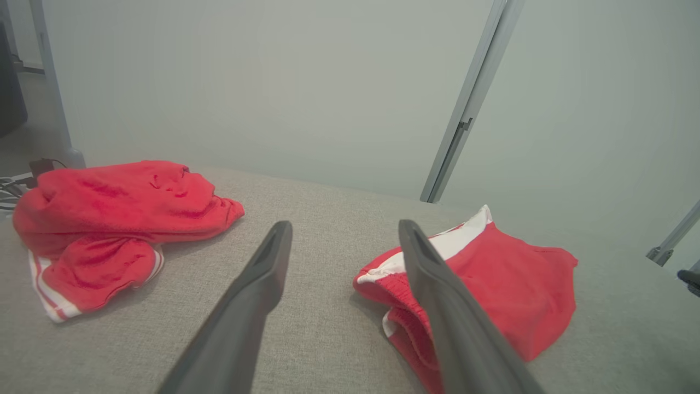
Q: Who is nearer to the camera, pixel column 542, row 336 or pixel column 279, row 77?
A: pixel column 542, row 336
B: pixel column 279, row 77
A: A
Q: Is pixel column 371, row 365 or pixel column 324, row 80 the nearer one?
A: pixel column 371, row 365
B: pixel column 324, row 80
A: A
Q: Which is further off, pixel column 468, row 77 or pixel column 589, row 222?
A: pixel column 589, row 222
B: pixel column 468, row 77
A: A
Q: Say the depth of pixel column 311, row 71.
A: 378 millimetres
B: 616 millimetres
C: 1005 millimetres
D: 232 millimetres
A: B
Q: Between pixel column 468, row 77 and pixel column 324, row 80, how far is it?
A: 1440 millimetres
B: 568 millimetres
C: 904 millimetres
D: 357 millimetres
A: D
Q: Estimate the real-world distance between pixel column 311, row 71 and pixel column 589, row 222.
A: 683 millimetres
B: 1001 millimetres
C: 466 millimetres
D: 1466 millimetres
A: B
